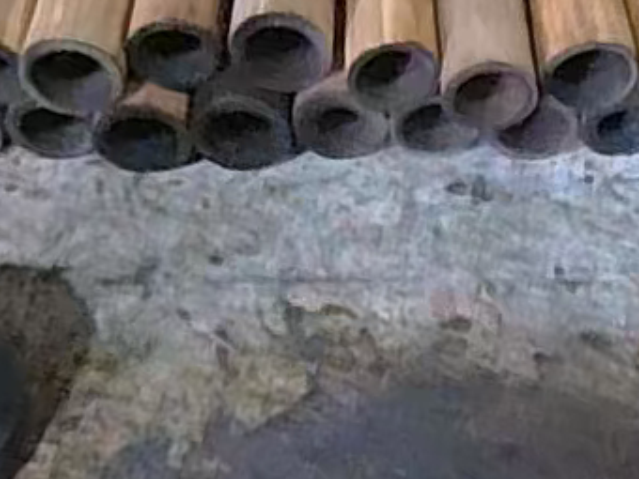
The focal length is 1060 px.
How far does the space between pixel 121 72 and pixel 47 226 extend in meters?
0.098

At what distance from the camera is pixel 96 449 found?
52.3cm

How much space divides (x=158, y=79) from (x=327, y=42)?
0.098 m

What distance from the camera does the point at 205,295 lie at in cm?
57.5

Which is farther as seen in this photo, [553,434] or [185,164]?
[185,164]

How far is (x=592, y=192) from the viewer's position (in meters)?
0.589

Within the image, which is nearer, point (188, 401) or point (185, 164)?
point (188, 401)

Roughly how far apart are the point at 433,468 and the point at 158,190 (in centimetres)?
23.3

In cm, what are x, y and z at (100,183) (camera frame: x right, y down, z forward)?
(-12.6, -3.4, 63.8)

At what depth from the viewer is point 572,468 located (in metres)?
0.493

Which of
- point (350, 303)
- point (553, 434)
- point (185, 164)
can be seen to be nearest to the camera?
point (553, 434)

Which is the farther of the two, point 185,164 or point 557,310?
point 185,164

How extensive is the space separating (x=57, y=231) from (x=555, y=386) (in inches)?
11.30

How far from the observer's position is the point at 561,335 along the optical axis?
53.5 centimetres

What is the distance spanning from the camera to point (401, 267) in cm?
57.0

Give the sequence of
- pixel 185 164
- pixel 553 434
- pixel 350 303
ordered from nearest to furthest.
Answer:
1. pixel 553 434
2. pixel 350 303
3. pixel 185 164

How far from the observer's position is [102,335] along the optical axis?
567 mm

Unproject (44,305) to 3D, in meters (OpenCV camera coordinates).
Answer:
(-0.141, 0.033, 0.579)

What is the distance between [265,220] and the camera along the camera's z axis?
1.972 feet

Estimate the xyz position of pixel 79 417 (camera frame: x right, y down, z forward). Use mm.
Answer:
(-112, 83, 535)

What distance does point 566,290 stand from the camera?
0.551m

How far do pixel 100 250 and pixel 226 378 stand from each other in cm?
11.3

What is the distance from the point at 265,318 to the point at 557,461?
164mm
